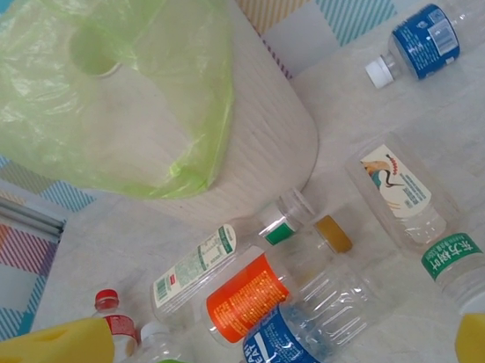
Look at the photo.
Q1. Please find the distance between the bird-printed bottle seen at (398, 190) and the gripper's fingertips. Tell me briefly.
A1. About 216 mm straight-line.

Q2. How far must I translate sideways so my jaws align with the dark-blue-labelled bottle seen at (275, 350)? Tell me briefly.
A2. 4 mm left.

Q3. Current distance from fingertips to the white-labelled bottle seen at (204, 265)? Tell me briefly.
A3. Distance is 283 mm.

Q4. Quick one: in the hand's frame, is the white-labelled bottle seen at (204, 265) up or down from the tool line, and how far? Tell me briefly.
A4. It's 147 mm down in the gripper's frame.

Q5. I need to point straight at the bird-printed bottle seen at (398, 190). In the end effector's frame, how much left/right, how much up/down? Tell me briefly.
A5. Go 95 mm right and 42 mm down.

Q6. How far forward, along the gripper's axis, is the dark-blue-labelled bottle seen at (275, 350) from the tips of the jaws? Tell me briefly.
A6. 127 mm in the pointing direction.

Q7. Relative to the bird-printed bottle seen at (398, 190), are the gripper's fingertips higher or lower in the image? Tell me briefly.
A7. In the image, the gripper's fingertips appear lower than the bird-printed bottle seen at (398, 190).

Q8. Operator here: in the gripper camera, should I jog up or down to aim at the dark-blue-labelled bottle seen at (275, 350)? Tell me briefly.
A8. Camera frame says down.

